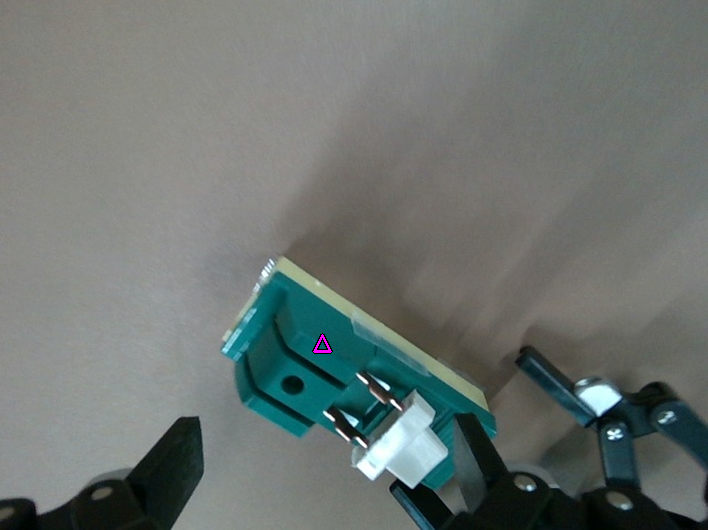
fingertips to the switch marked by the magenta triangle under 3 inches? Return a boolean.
true
